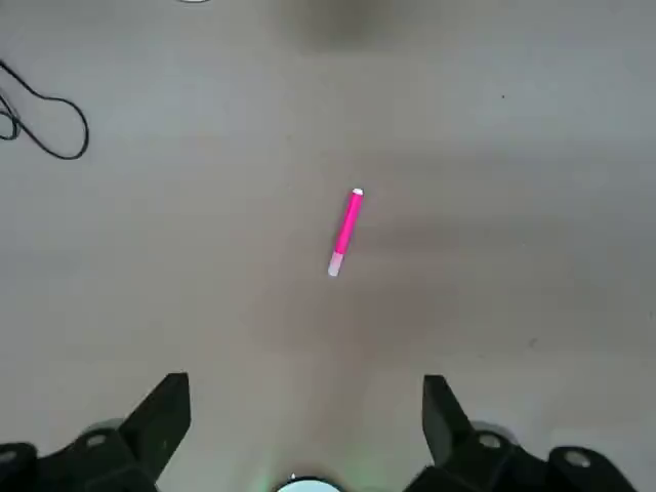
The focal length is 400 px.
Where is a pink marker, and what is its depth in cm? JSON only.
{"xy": [356, 195], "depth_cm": 55.8}
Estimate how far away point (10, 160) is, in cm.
52.4
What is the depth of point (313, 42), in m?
0.506
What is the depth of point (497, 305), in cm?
63.3
